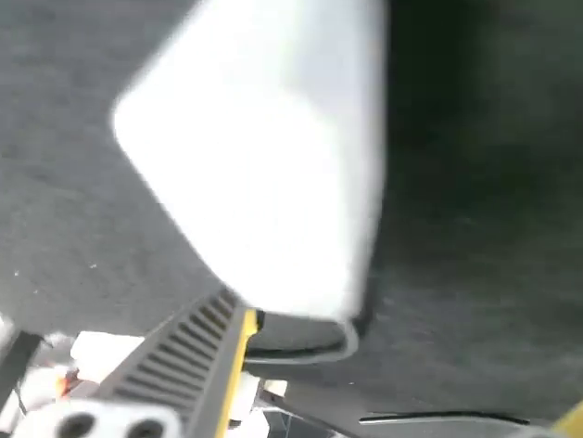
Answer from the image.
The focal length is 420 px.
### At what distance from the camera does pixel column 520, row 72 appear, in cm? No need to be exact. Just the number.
6

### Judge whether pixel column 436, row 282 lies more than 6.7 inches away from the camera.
No.

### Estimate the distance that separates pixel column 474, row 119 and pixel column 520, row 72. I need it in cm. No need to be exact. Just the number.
1

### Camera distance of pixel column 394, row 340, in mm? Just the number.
145

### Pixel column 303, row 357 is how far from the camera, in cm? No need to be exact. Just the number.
17

